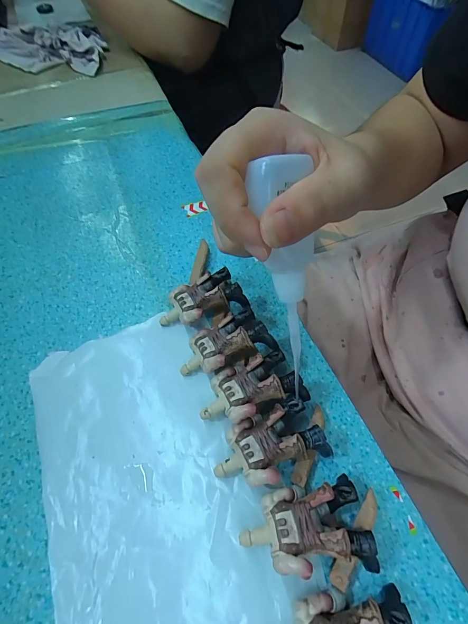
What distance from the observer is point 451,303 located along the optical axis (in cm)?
30.7

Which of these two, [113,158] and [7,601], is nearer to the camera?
[7,601]

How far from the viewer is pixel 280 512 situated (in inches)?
6.05

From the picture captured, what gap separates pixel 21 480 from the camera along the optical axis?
0.577 ft

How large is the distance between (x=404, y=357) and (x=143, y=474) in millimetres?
263

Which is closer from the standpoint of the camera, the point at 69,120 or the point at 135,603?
the point at 135,603

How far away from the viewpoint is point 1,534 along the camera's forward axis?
0.533 feet

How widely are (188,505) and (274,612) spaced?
0.060m

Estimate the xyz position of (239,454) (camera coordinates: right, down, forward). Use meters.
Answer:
(0.003, 0.076, 0.171)

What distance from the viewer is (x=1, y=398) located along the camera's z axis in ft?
0.657

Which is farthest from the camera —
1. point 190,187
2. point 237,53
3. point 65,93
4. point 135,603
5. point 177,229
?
point 237,53

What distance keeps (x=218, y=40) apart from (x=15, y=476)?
57.8 centimetres

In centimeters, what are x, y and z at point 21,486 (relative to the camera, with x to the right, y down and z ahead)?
(-11.5, 9.5, 17.4)

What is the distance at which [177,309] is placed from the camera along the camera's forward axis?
0.224 meters

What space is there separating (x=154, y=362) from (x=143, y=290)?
6.4 cm

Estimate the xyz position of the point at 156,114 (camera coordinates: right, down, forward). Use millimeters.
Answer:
(-92, -235, 382)

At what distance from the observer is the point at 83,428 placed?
0.621 feet

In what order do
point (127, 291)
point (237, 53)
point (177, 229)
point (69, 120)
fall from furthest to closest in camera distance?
point (237, 53) > point (69, 120) > point (177, 229) > point (127, 291)

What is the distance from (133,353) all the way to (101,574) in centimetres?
11.6

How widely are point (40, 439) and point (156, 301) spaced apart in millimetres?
112

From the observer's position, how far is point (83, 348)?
0.219m

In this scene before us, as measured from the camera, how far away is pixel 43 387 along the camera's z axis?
0.204 meters

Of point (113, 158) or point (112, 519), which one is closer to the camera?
point (112, 519)
